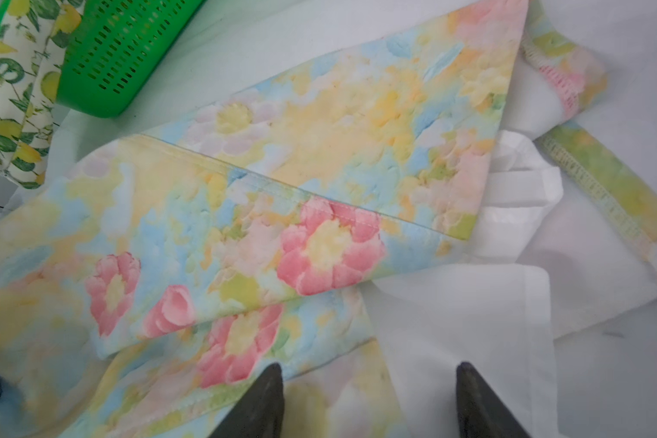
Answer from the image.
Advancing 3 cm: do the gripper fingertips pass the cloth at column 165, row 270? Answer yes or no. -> no
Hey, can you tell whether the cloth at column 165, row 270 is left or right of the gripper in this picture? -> left
